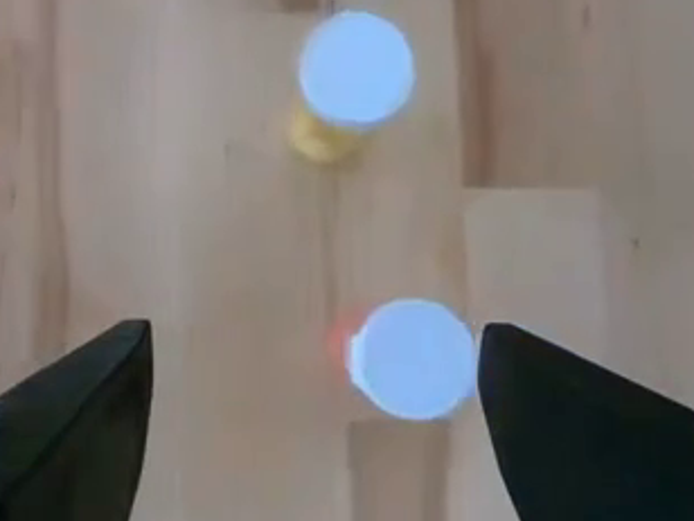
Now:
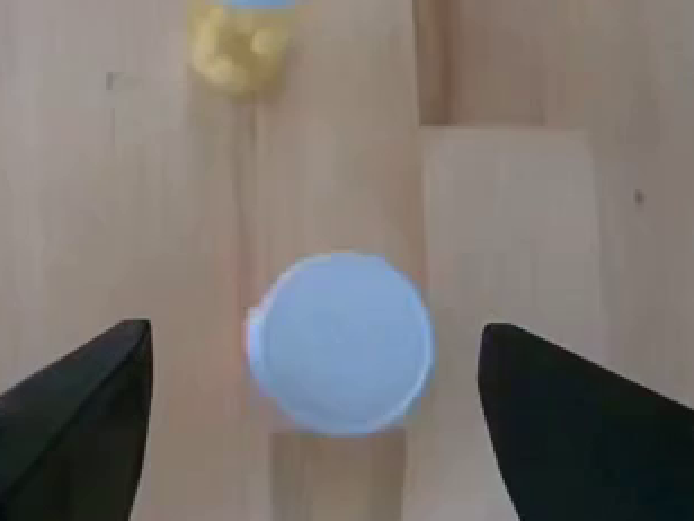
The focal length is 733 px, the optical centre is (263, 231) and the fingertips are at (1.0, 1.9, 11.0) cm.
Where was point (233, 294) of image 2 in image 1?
[322, 315]
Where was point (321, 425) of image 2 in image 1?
[401, 413]
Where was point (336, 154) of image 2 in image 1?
[399, 209]
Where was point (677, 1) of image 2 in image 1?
[669, 84]
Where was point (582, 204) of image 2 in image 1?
[590, 246]
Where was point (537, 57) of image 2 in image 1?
[555, 132]
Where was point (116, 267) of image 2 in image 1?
[233, 293]
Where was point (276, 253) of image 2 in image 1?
[354, 284]
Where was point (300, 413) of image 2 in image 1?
[383, 405]
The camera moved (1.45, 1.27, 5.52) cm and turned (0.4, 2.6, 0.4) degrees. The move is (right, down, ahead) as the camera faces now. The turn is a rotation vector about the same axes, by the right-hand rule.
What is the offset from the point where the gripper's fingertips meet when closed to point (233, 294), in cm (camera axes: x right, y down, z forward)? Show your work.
In image 1: (322, 315)
Lens distortion: small
Without the rotation = (322, 315) rotated by (-0.4, -2.6, -0.4) degrees = (289, 320)
Disparity in x = 289 − 233 = 56 px
Pixels from centre = 289 − 263 = 26 px
Depth = (focal length × move right − pixels from centre × move ahead) ÷ disparity = (733 × 1.45 − 26 × 5.52) ÷ 56 = (1062.85 − 143.52) ÷ 56 = 919.33 ÷ 56 = 16.4 cm
Right of the camera = (x − centre x) × depth ÷ focal length = (233 − 263) × 16.4 ÷ 733 = -0.7 cm
Down from the camera = (y − centre y) × depth ÷ focal length = (294 − 231) × 16.4 ÷ 733 = 1.4 cm
Offset = (right, down, depth) − fingertips = (-0.7, 1.4, 16.4) − (1.0, 1.9, 11.0) = (-1.7, -0.5, 5.4) cm
Between the fingers? no
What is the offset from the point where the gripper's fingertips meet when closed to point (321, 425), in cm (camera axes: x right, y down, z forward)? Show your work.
In image 1: (401, 413)
Lens distortion: small
Without the rotation = (401, 413) rotated by (-0.4, -2.6, -0.4) degrees = (368, 416)
Disparity in x = 368 − 321 = 47 px
Pixels from centre = 368 − 263 = 105 px
Depth = (focal length × move right − pixels from centre × move ahead) ÷ disparity = (733 × 1.45 − 105 × 5.52) ÷ 47 = (1062.85 − 579.6) ÷ 47 = 483.25 ÷ 47 = 10.3 cm
Right of the camera = (x − centre x) × depth ÷ focal length = (321 − 263) × 10.3 ÷ 733 = 0.8 cm
Down from the camera = (y − centre y) × depth ÷ focal length = (425 − 231) × 10.3 ÷ 733 = 2.7 cm
Offset = (right, down, depth) − fingertips = (0.8, 2.7, 10.3) − (1.0, 1.9, 11.0) = (-0.2, 0.8, -0.7) cm
Between the fingers? yes
